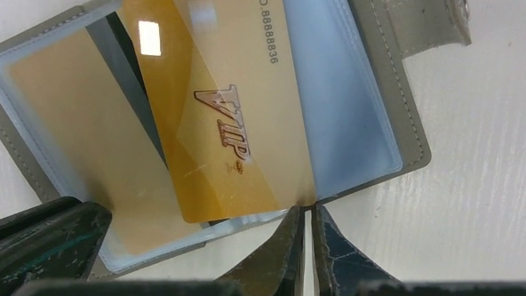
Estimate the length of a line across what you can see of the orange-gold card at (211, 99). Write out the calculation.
Physical size ~ 5.4 cm
Endpoints: (152, 110), (296, 85)
Size in pixels = sqrt((296 - 152)**2 + (110 - 85)**2) = 146 px
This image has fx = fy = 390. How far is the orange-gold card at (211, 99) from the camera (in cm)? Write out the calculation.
Depth = focal length * physical size / size in pixels = 390 * 5.4 / 146 = 14.4 cm
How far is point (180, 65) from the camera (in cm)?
13.6
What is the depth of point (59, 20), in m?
0.146
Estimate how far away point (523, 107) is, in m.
0.150
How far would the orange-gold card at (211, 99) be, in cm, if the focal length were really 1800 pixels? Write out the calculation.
Depth = focal length * physical size / size in pixels = 1800 * 5.4 / 146 = 66.6 cm
